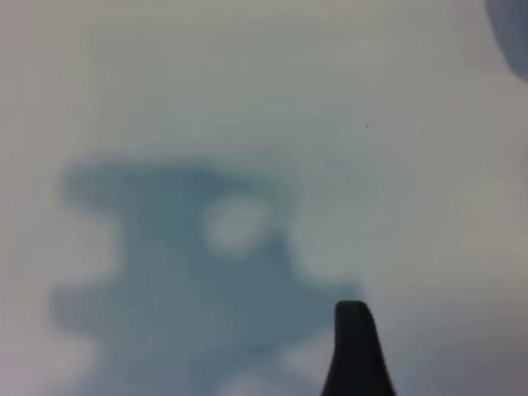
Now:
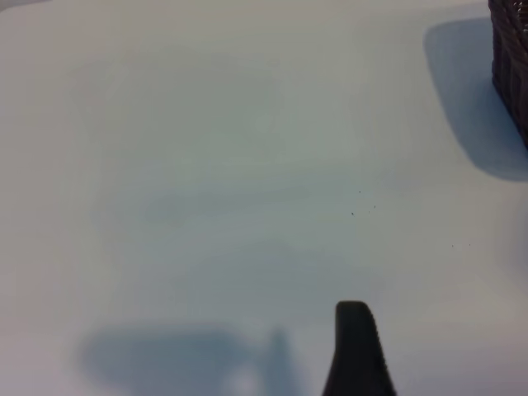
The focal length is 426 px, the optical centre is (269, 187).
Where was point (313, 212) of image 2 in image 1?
[327, 158]
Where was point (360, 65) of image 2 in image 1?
out of view
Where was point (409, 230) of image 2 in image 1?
[434, 186]
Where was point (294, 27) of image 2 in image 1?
out of view
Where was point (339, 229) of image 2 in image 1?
[355, 180]
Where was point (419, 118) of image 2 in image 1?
[460, 45]
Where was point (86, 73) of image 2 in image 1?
out of view
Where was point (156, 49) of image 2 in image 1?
out of view
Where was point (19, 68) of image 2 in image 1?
out of view
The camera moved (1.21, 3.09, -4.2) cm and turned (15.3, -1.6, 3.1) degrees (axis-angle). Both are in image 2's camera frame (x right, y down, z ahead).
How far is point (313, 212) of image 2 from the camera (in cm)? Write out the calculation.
In image 1: (327, 158)
Lens distortion: small
Without the rotation = (327, 158) rotated by (-15.3, 1.6, -3.1) degrees = (342, 269)
Parallax in y = 269 - 212 = 57 px
Pixels from centre = 269 - 187 = 82 px
Depth = (focal length · move down - pixels from centre · move ahead) / parallax = (426 · 3.09 - 82 · (-4.2)) / 57 = (1316.34 - (-344.4)) / 57 = 1660.74 / 57 = 29.1 cm
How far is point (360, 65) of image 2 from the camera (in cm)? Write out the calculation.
In image 1: out of view, so can't triangulate
Depth by eye ≈ 36.3 cm
